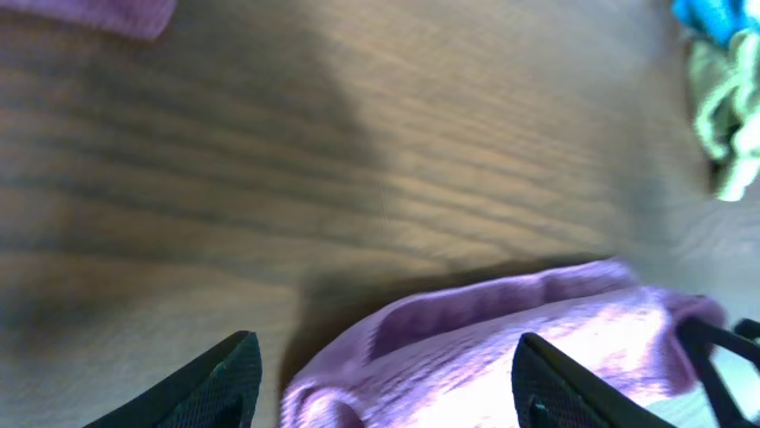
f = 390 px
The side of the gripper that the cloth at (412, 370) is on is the right.
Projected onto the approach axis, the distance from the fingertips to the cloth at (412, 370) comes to 3 centimeters.
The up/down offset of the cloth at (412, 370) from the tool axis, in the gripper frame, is 4 centimeters down.
